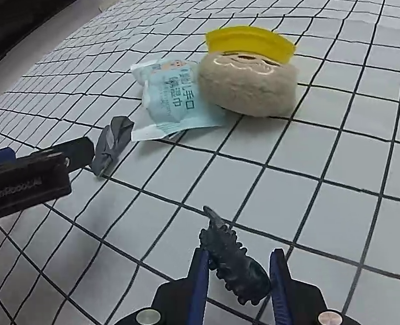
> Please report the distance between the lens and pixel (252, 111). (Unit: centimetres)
Somewhere near 21.4 centimetres.
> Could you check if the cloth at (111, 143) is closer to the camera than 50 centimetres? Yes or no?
yes
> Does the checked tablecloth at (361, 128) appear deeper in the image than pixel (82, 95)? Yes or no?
no
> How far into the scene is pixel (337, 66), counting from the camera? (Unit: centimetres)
I'd say 25.1 centimetres.
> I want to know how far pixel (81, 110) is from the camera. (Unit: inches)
Looks like 13.5 inches.
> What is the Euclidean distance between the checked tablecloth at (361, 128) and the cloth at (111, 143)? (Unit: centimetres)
Roughly 19.6 centimetres in a straight line.
